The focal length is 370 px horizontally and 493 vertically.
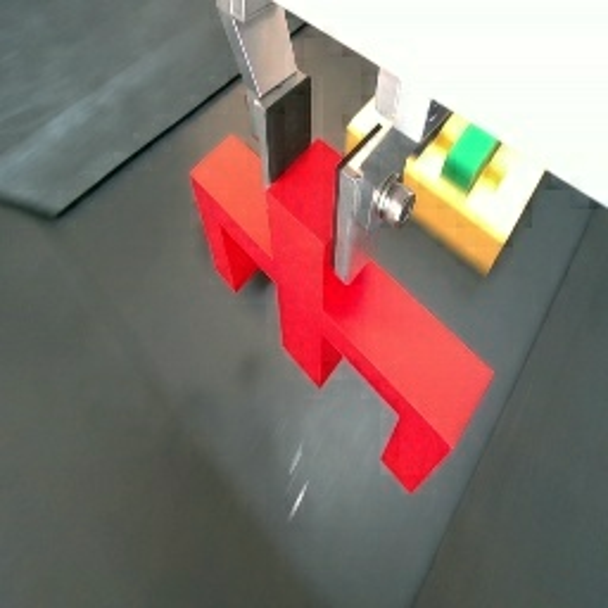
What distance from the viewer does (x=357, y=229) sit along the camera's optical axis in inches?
4.75

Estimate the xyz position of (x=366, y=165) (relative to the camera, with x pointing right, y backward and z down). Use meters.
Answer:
(0.020, -0.107, -0.030)

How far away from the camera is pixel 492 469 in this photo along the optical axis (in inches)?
14.10

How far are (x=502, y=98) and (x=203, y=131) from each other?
1.901 feet

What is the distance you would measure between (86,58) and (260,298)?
358 mm

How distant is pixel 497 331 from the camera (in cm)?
44.4

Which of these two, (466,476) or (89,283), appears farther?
(89,283)

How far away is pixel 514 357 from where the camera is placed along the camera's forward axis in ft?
1.410

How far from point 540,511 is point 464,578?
0.078m

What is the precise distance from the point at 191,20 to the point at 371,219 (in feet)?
1.972

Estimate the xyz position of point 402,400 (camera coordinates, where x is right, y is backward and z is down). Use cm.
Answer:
(3.9, -13.8, 2.7)

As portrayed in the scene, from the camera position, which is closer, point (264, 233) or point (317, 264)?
point (317, 264)

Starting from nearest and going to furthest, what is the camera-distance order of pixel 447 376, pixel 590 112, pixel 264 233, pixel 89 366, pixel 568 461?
1. pixel 590 112
2. pixel 447 376
3. pixel 264 233
4. pixel 568 461
5. pixel 89 366

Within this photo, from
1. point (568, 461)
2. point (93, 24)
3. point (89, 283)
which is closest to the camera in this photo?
point (568, 461)

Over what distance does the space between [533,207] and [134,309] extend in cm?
55.1

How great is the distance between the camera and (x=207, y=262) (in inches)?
18.90

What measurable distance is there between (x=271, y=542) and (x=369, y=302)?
0.267m

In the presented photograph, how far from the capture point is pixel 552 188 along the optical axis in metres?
0.539

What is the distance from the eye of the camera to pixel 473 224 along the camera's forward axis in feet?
1.468

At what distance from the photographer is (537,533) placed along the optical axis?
0.304 m

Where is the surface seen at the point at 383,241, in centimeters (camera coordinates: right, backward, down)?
(11.6, -49.7, -6.3)

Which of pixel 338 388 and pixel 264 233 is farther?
pixel 338 388

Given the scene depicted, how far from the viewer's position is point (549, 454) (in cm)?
33.7
